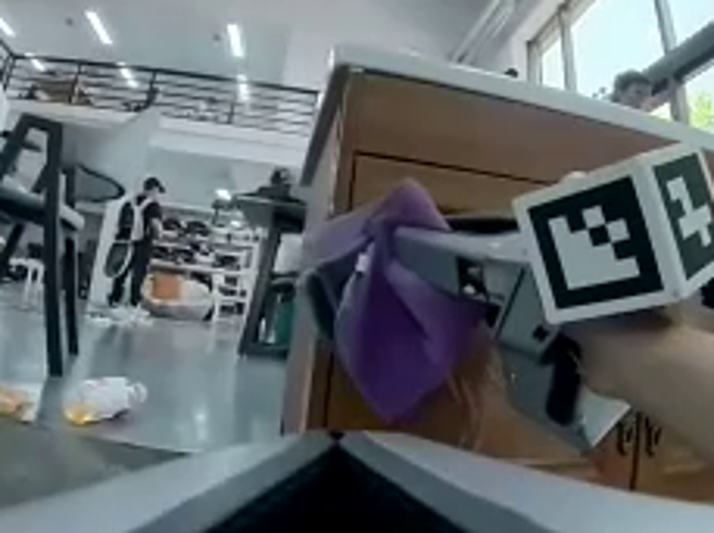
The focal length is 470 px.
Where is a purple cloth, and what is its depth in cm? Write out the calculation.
Pixel: (403, 335)
Endpoints: (350, 214), (442, 381)
Span in pixels = √((442 − 350)² + (381 − 214)²) = 191 px
Actual span ≈ 13.9 cm
Distance from the camera = focal length × actual span / span in pixels = 470 × 13.9 / 191 = 34.2 cm
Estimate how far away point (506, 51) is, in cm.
673.2
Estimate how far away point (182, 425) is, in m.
0.84
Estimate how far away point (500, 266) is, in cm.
24.7
